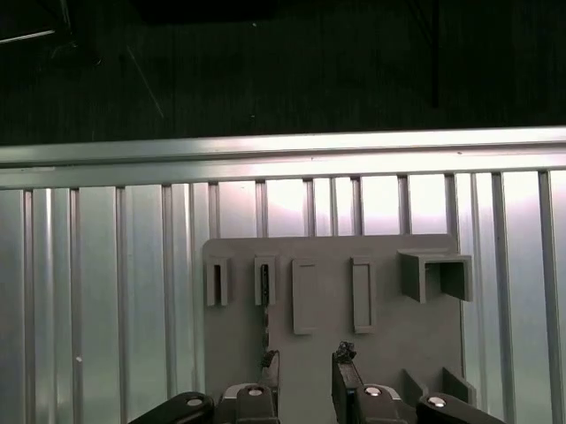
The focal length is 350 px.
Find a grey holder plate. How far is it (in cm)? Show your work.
Position in the image: (384, 293)
Edge pixels: (205, 333), (460, 327)
Size in the image = √((460 - 205)² + (333 - 327)²) = 255 px
Real size ≈ 20.8 cm
Distance = focal length × real size / size in the image = 350 × 20.8 / 255 = 28.5 cm
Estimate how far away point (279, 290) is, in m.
0.28
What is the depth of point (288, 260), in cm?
28.4
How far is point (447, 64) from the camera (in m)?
1.14
